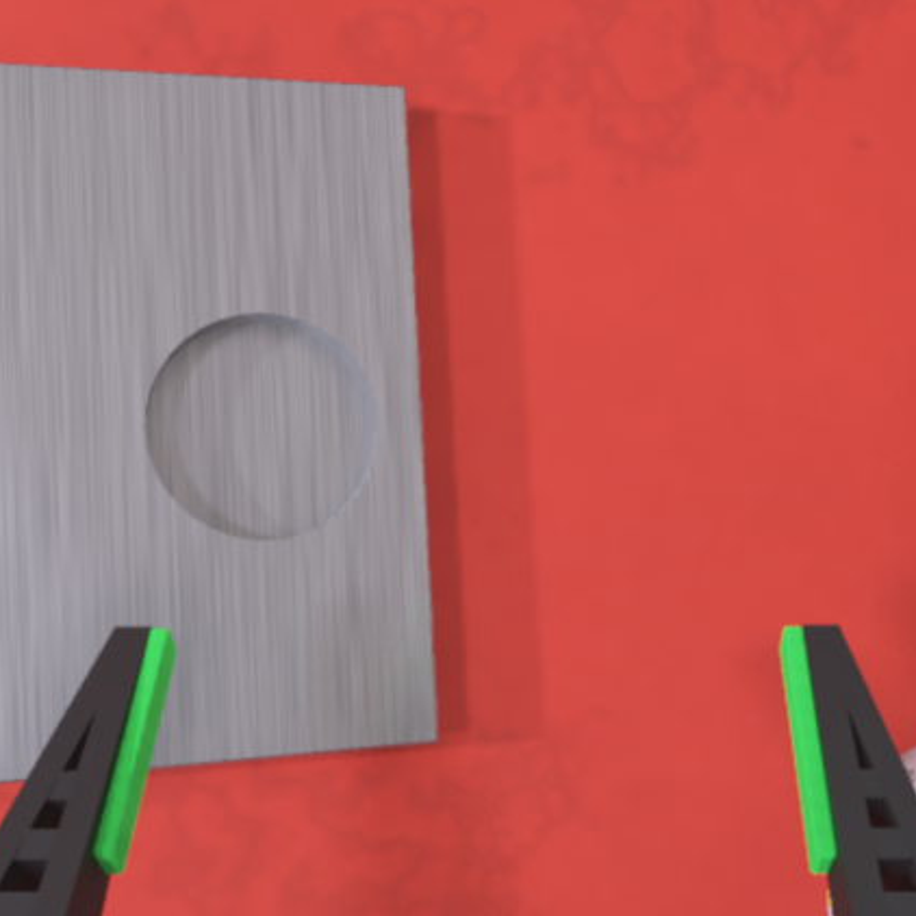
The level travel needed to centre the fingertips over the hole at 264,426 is 3.5 cm.
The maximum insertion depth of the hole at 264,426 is 0.7 cm.
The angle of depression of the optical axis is 76°.
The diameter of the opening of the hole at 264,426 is 3.4 cm.
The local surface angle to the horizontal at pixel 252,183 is 0°.
